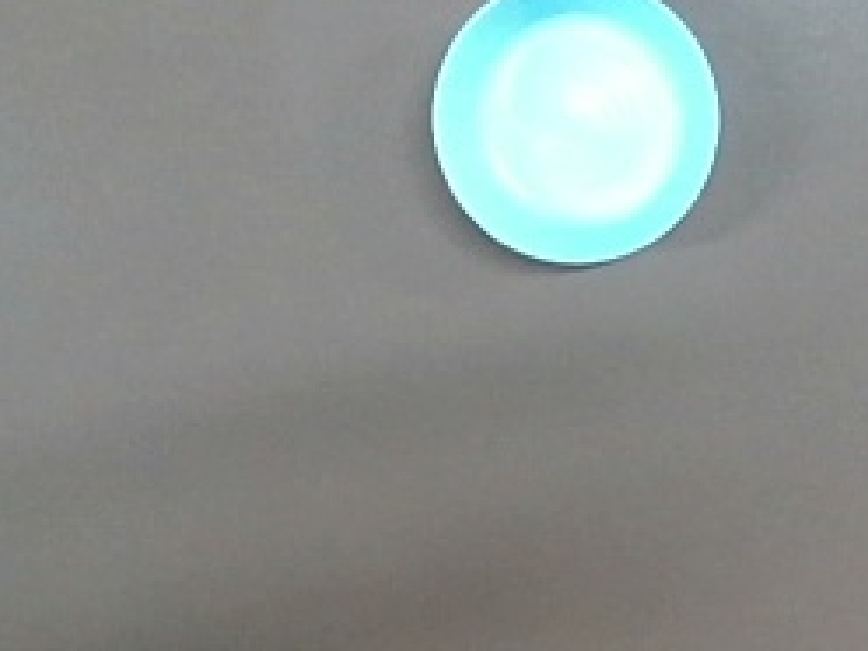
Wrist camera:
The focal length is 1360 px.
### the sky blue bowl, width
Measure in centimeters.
12.3cm

